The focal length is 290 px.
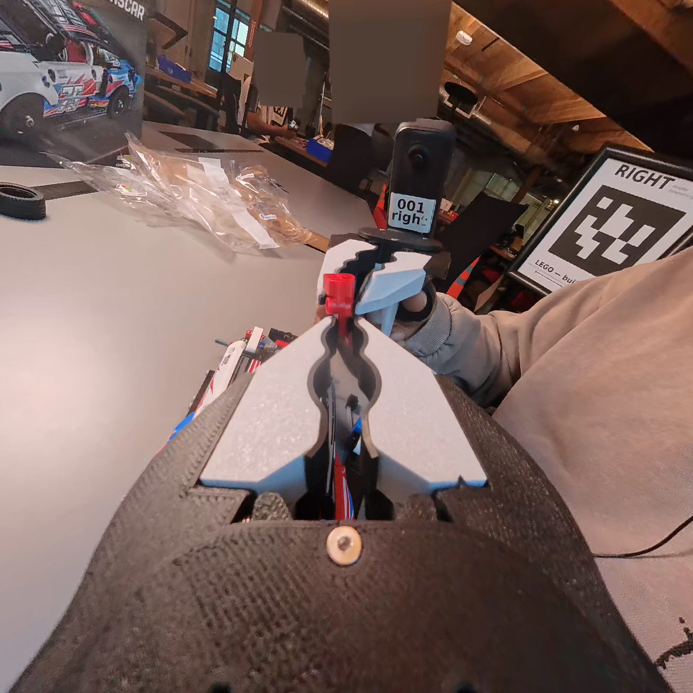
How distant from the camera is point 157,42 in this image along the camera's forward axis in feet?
8.192

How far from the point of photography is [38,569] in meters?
0.137

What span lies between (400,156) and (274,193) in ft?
1.541

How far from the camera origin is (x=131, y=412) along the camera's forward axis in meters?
0.212

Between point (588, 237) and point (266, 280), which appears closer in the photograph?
point (266, 280)

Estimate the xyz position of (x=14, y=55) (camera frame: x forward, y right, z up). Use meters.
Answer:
(0.351, -0.401, 0.351)

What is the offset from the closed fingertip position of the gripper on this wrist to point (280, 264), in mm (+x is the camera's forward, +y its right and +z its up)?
(384, -121, 137)

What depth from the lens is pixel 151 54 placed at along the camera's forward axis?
97.01 inches

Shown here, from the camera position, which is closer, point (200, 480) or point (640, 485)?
point (200, 480)

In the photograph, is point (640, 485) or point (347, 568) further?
point (640, 485)

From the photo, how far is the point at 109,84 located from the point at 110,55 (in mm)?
37

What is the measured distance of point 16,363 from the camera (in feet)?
0.670

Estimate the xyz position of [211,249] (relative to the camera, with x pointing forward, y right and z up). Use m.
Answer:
(0.465, -0.216, 0.155)

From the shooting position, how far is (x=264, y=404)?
0.084m

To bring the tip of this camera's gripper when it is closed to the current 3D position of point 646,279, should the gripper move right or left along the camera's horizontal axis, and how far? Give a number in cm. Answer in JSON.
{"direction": "right", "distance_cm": 28.4}

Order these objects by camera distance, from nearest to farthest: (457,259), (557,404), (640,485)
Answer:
(640,485), (557,404), (457,259)

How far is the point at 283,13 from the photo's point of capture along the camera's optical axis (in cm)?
478.0

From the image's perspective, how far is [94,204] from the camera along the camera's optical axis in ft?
1.365

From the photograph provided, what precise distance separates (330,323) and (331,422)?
0.585 ft

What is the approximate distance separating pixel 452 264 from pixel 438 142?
3.644 ft

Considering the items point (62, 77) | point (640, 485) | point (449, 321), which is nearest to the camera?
point (640, 485)

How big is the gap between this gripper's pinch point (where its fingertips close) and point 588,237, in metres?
0.737

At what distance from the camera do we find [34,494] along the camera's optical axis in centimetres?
15.6

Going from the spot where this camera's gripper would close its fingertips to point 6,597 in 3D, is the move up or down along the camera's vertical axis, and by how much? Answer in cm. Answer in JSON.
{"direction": "down", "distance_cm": 12.4}

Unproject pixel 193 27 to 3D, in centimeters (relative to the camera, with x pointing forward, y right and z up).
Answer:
(432.2, -227.8, 473.5)

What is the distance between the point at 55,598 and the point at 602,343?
414mm

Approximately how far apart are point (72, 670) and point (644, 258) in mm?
835
